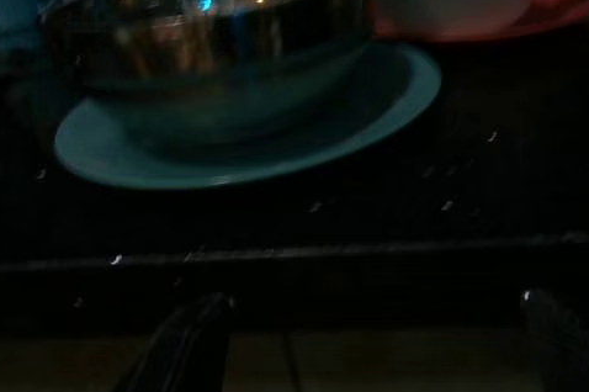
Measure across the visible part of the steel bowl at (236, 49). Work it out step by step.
True span ≈ 14.1 cm
Endpoints: (77, 78), (370, 26)
Span in the image = √((370 − 77)² + (78 − 26)²) = 298 px
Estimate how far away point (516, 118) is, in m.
0.260
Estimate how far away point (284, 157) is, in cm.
24.0
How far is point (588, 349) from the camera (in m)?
0.082
